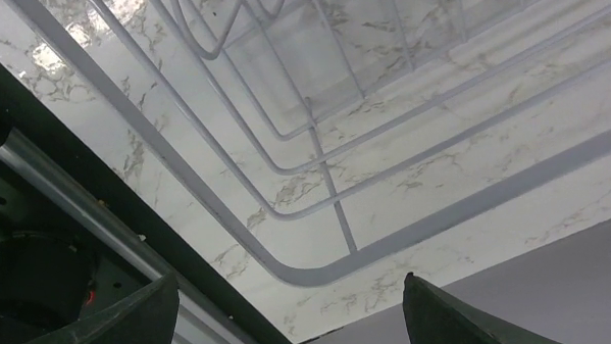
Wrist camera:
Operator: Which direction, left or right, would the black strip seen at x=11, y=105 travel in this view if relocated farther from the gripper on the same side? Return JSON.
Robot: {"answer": "left"}
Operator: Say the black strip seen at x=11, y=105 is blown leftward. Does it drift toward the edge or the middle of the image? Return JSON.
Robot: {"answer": "the edge"}
